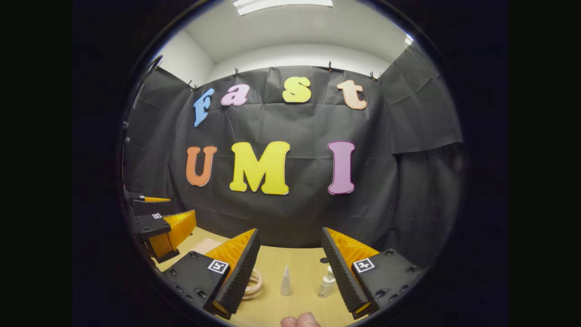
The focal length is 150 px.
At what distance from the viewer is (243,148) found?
0.85m

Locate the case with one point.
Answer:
(205, 245)

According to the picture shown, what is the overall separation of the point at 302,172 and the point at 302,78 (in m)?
0.74

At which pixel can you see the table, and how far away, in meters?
(300,259), 0.698 meters

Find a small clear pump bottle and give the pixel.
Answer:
[326,284]

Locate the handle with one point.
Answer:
(253, 284)

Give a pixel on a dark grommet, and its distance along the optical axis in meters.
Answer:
[322, 260], 0.670 meters

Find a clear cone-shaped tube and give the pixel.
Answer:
(286, 287)

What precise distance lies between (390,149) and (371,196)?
374 mm

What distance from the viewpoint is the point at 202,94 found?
89.5cm

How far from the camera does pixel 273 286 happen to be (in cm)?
45.2

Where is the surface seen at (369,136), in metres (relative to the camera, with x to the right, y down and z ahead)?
(0.492, -0.282, 0.780)

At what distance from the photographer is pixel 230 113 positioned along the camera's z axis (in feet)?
2.80

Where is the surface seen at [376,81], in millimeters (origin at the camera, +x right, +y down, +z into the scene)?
(677, -838, 774)

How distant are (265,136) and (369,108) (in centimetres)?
70.5

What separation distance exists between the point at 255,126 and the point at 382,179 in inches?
33.57

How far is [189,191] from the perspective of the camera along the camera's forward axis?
0.92 metres

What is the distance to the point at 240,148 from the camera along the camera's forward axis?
0.85m

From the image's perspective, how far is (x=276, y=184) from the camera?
2.704 ft

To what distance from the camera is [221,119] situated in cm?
86.9
